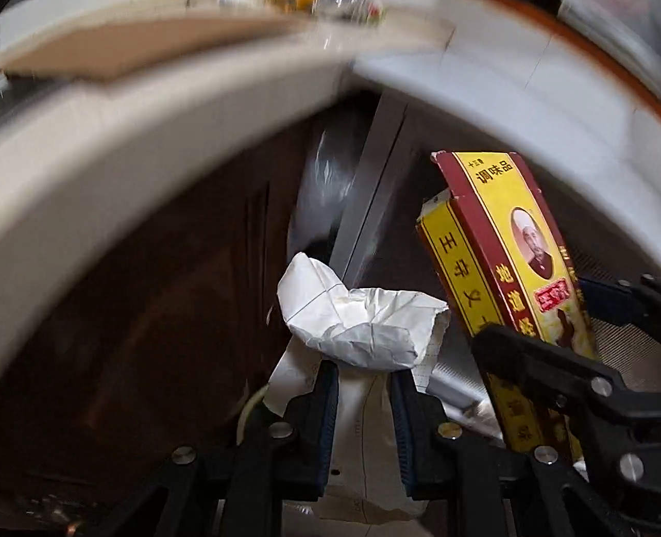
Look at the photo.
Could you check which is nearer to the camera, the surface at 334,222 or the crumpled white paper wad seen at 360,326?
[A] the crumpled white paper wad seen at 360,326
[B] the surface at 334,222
[A]
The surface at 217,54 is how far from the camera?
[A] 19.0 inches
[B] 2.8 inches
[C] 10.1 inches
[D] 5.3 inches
[D]
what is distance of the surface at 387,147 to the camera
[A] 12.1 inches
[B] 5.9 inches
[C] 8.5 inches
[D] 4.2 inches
[C]
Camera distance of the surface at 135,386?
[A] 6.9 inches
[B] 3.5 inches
[A]
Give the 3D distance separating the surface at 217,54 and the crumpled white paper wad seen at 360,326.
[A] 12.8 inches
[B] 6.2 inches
[B]
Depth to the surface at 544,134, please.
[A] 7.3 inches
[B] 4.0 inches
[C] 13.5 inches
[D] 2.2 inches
[A]
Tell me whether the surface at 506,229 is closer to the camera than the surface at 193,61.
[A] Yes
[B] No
[A]
